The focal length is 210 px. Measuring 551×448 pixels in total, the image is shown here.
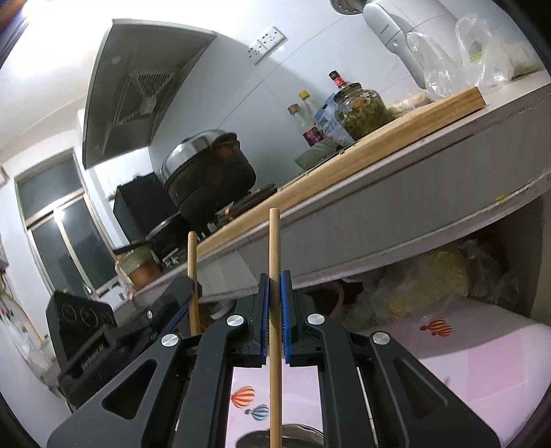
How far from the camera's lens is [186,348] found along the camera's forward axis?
6.7cm

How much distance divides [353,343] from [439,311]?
1.114 feet

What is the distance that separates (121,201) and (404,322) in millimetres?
1489

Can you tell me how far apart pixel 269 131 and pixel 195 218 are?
45.0 cm

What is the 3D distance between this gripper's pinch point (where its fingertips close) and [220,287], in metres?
0.227

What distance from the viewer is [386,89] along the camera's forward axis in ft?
1.614

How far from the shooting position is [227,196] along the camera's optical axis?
0.571 metres

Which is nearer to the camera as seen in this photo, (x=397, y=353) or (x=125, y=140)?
(x=397, y=353)

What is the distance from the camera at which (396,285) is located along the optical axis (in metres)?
0.315

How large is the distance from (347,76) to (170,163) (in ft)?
2.046

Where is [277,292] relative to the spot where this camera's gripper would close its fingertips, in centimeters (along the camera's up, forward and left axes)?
(0.1, -1.5, -0.1)

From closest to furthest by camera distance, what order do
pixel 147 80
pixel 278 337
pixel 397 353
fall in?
pixel 397 353
pixel 278 337
pixel 147 80

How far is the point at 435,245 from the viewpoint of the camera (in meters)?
0.136

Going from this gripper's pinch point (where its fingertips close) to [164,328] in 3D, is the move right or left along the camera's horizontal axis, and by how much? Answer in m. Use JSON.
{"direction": "left", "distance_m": 0.079}

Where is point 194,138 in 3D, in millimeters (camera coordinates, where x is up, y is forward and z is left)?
(253, 535, 224)

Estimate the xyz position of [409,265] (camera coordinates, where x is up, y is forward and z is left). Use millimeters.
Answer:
(-70, 329, -254)

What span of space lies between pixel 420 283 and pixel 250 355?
0.356 m

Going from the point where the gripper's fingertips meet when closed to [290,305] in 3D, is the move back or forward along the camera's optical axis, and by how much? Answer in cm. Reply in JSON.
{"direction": "back", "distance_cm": 4.2}

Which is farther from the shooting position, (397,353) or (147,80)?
(147,80)

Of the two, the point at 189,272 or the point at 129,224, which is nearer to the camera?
the point at 189,272

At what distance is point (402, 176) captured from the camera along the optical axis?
133 millimetres

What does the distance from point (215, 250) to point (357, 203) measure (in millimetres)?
211

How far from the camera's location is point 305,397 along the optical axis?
0.289 metres

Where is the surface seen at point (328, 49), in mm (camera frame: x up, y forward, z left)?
(603, 509, -186)

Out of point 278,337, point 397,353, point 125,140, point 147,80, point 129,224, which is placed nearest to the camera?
point 397,353

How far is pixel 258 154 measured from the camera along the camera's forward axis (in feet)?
2.764

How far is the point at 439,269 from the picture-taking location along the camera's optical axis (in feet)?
0.957
